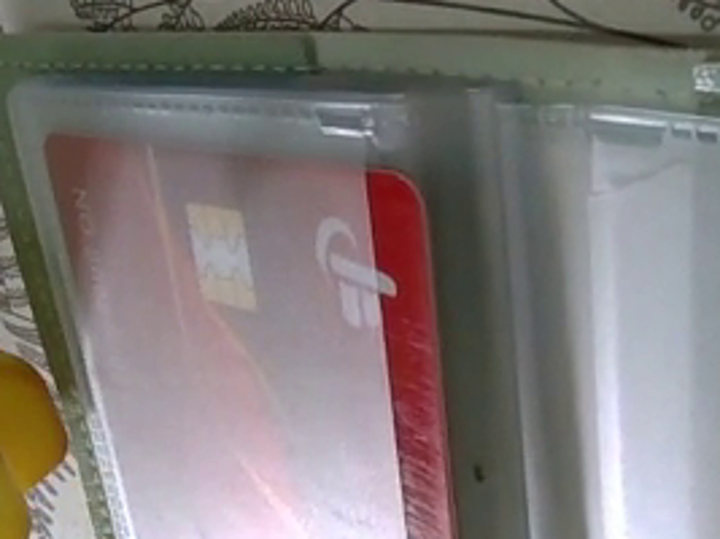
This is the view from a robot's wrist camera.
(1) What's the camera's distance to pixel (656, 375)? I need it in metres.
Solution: 0.089 m
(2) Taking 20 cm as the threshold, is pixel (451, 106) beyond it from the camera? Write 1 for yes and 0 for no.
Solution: 0
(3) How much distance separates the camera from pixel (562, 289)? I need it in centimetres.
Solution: 9.3 cm
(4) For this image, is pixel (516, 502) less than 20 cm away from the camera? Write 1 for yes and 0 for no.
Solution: 1
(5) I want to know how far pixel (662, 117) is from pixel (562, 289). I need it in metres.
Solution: 0.019 m
